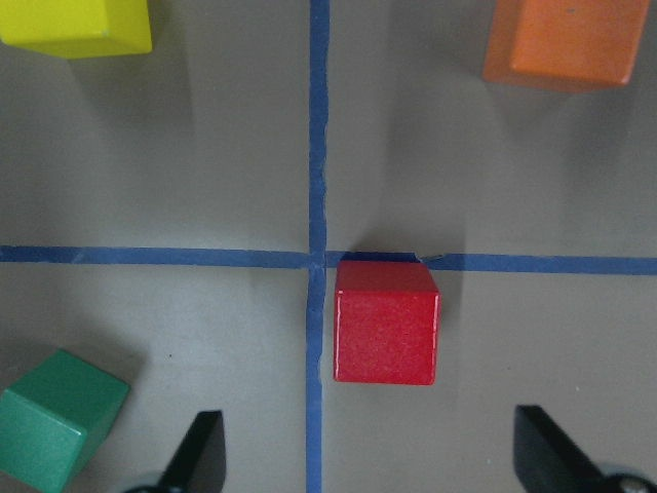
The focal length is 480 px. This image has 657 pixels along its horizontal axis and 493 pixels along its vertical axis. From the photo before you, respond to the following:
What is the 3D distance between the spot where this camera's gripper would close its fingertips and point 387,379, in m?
0.071

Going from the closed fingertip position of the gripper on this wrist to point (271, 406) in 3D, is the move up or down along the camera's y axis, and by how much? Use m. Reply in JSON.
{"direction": "down", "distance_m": 0.039}

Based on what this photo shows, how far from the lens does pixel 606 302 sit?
0.265 m

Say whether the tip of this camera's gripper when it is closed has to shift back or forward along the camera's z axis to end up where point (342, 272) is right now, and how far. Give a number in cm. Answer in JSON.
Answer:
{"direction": "forward", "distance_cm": 8.5}

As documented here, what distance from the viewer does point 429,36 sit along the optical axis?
237 millimetres

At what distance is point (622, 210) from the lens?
252 mm

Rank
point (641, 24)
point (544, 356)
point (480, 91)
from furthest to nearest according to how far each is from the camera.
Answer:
point (544, 356) > point (480, 91) > point (641, 24)

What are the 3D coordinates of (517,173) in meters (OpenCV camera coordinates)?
(0.098, -0.039, 0.251)

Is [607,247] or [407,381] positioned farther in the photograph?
[607,247]

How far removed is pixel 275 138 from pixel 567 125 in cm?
15.0

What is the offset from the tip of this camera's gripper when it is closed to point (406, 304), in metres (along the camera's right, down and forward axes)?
(0.023, -0.031, 0.060)

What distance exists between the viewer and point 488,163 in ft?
0.822

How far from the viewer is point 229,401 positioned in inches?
11.46

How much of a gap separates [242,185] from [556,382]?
212 millimetres

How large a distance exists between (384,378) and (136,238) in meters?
0.157

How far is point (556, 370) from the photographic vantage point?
27.6cm

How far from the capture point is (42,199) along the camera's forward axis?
267 millimetres

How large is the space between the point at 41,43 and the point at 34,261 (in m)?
0.128

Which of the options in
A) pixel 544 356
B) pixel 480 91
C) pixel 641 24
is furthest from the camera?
pixel 544 356

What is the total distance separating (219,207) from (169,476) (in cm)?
17.1

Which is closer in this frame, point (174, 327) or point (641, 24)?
point (641, 24)

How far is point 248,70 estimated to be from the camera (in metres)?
0.245

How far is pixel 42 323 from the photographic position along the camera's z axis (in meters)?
0.285

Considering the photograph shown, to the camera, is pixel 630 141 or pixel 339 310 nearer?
pixel 339 310

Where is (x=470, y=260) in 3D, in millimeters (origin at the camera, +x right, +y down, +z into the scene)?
(77, 8, 263)

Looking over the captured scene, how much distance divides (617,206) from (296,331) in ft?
0.616

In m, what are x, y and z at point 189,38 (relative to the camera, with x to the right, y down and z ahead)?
(-0.072, -0.106, 0.242)
